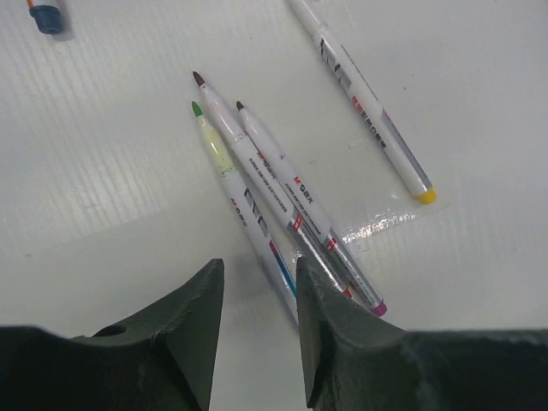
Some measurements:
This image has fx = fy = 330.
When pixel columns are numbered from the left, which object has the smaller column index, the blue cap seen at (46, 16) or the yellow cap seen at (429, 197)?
the blue cap
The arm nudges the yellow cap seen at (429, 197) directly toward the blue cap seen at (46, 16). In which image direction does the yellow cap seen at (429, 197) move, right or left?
left
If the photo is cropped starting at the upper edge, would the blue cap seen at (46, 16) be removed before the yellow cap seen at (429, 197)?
yes
